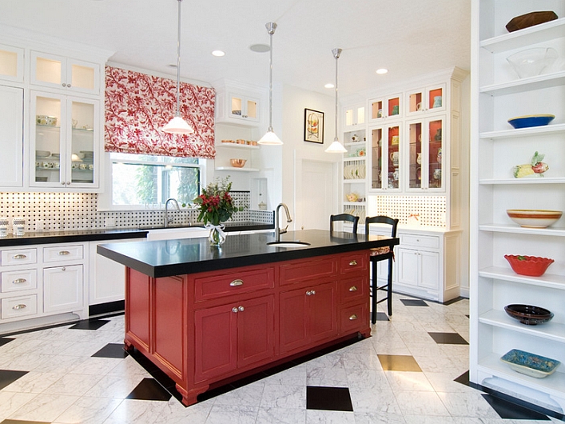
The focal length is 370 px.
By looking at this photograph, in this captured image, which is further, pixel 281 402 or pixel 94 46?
pixel 94 46

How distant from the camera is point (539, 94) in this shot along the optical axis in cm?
262

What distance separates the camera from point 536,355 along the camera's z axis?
2.61 meters

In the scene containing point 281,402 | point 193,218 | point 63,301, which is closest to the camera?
point 281,402

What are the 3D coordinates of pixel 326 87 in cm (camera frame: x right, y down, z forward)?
(65, -185, 560)

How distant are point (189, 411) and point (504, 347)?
225 centimetres

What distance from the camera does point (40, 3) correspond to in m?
3.11

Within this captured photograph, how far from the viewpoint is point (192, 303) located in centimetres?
230

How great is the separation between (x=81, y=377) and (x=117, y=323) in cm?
117

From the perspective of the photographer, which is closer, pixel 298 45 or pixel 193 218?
pixel 298 45

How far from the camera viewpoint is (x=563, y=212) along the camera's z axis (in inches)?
99.5

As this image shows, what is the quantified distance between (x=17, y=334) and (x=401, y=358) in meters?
3.49

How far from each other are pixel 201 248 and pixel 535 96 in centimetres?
260

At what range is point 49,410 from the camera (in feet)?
7.29

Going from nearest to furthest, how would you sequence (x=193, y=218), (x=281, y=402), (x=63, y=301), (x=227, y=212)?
1. (x=281, y=402)
2. (x=227, y=212)
3. (x=63, y=301)
4. (x=193, y=218)

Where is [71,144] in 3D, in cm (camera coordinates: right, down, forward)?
(-229, -73, 402)

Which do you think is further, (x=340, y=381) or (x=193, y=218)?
(x=193, y=218)

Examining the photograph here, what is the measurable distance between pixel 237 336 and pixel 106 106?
3.36 meters

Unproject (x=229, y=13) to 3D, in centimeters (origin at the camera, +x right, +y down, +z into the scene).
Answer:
(-47, -175, 330)

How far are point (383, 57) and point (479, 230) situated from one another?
2.59 metres

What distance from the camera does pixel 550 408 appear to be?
92.4 inches

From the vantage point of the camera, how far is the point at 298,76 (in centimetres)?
506

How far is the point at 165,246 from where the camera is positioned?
9.49 feet
